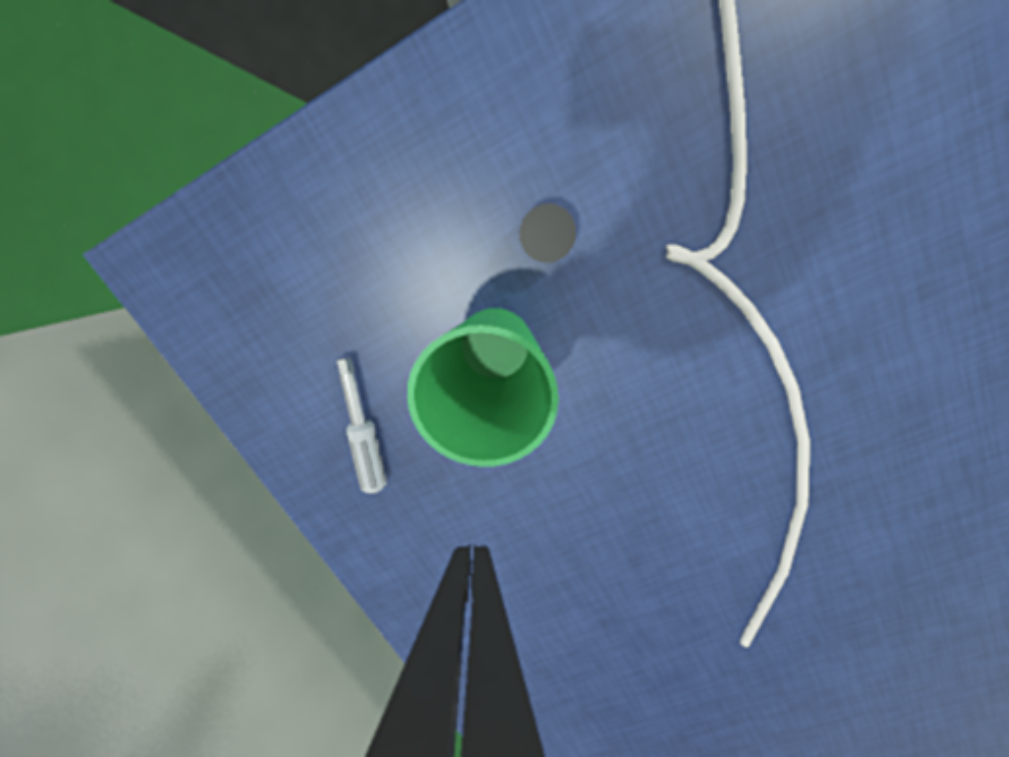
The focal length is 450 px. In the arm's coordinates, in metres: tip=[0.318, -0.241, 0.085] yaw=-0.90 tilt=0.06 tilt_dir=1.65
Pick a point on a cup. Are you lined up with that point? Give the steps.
Cup: at (483, 391)
Spot straight below the gripper: (502, 361)
Offset right in the image ≈ -0.011 m
Offset up in the image ≈ -0.013 m
Image right, in the arm's axes = (cos(yaw), sin(yaw)) = (cos(-0.90), sin(-0.90)) = (0.622, -0.783)
Image up, in the arm's axes = (-sin(yaw), cos(yaw)) = (0.783, 0.622)
Move = offset right * image right + offset up * image up = -0.011 * (0.622, -0.783) + (-0.013) * (0.783, 0.622) = (-0.017, 0.001) m
Target = tip + move = (0.318, -0.241) + (-0.017, 0.001) = (0.301, -0.240) m
Length of the move = sqrt((-0.017)^2 + 0.001^2) = 0.017 m
Lined up (within 0.02 m)? 0.017 < 0.02, so yes
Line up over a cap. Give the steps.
Cap: at (546, 233)
Spot straight below the gripper: (502, 361)
Offset right in the image ≈ 0.027 m
Offset up in the image ≈ 0.079 m
Image right, in the arm's axes = (cos(yaw), sin(yaw)) = (cos(-0.90), sin(-0.90)) = (0.622, -0.783)
Image up, in the arm's axes = (-sin(yaw), cos(yaw)) = (0.783, 0.622)
Move = offset right * image right + offset up * image up = 0.027 * (0.622, -0.783) + 0.079 * (0.783, 0.622) = (0.079, 0.028) m
Target = tip + move = (0.318, -0.241) + (0.079, 0.028) = (0.397, -0.213) m
Length of the move = sqrt(0.079^2 + 0.028^2) = 0.084 m
Lined up already (within 0.02 m)? 0.084 >= 0.02, so no
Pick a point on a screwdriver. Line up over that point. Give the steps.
Screwdriver: at (361, 432)
Spot straight below the gripper: (502, 361)
Offset right in the image ≈ -0.094 m
Offset up in the image ≈ -0.044 m
Image right, in the arm's axes = (cos(yaw), sin(yaw)) = (cos(-0.90), sin(-0.90)) = (0.622, -0.783)
Image up, in the arm's axes = (-sin(yaw), cos(yaw)) = (0.783, 0.622)
Move = offset right * image right + offset up * image up = -0.094 * (0.622, -0.783) + (-0.044) * (0.783, 0.622) = (-0.093, 0.046) m
Target = tip + move = (0.318, -0.241) + (-0.093, 0.046) = (0.225, -0.195) m
Length of the move = sqrt((-0.093)^2 + 0.046^2) = 0.104 m
Lined up already (within 0.02 m)? 0.104 >= 0.02, so no
